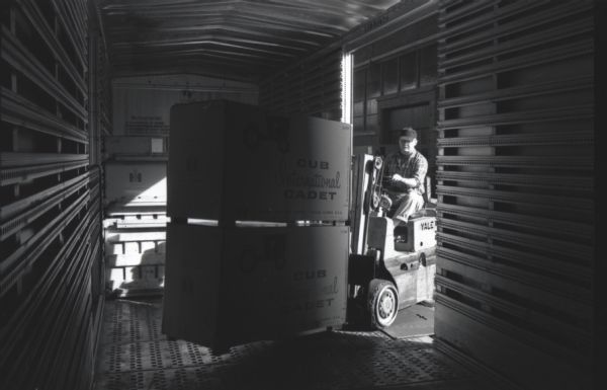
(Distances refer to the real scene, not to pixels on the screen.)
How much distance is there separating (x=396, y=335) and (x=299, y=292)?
1.68 meters

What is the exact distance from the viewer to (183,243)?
392cm

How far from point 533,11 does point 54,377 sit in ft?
12.2

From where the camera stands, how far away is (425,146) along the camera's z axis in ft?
38.5

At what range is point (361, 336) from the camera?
5.28 metres

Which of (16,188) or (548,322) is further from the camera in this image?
(548,322)

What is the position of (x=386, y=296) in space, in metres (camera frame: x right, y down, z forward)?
(0.84, 1.02, 5.67)

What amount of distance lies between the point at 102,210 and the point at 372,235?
2.97 metres

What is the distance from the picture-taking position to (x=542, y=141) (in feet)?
12.4

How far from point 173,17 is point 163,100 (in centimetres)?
311

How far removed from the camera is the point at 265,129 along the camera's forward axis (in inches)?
150

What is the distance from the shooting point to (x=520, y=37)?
13.1 feet

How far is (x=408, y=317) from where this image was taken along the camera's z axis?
6074mm

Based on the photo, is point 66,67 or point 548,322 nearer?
point 66,67

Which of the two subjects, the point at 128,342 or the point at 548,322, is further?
the point at 128,342

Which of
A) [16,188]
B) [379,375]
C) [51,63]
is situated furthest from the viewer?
[379,375]

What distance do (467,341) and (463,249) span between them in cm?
74

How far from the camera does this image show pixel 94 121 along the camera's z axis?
5.28 metres

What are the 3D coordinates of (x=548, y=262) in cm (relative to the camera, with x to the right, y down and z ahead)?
(163, 45, 371)

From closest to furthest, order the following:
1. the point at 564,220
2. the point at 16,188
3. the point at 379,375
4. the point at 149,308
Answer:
1. the point at 16,188
2. the point at 564,220
3. the point at 379,375
4. the point at 149,308

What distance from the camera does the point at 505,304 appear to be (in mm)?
4086

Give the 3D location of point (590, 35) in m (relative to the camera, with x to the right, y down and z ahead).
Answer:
(1.76, -0.98, 3.45)

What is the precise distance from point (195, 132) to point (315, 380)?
2.01 metres
